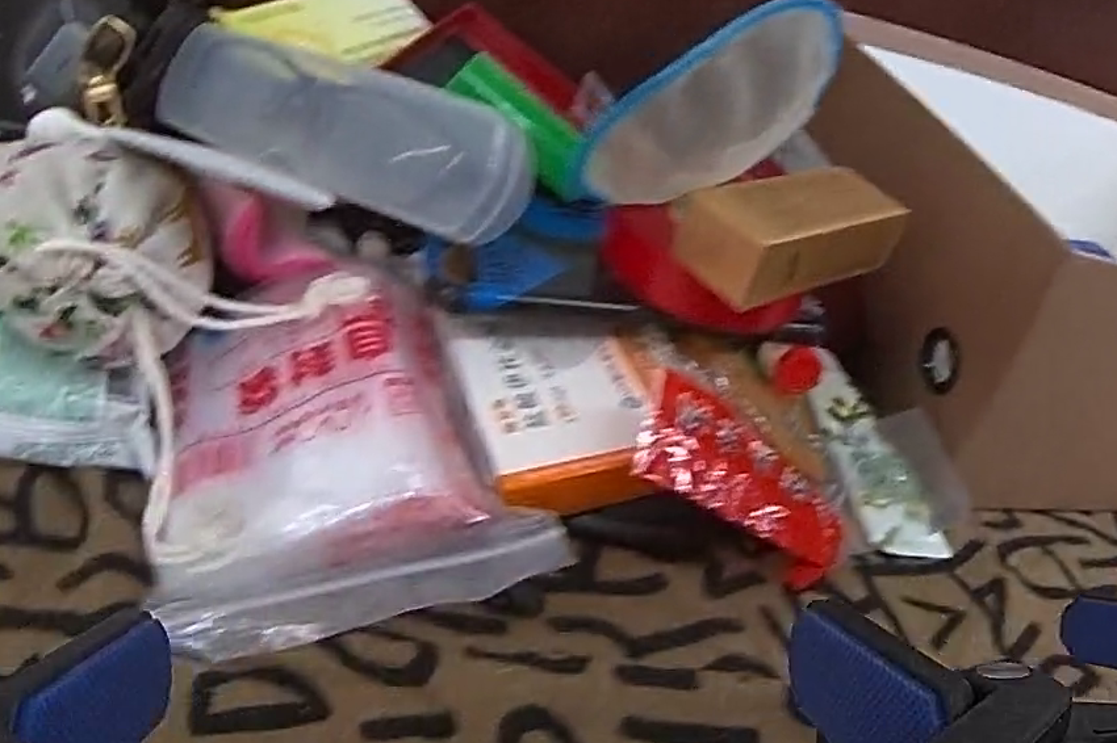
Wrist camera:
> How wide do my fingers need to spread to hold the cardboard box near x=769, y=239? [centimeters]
Roughly 3.7 centimetres
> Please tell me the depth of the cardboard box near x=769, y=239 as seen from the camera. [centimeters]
Roughly 26.7 centimetres
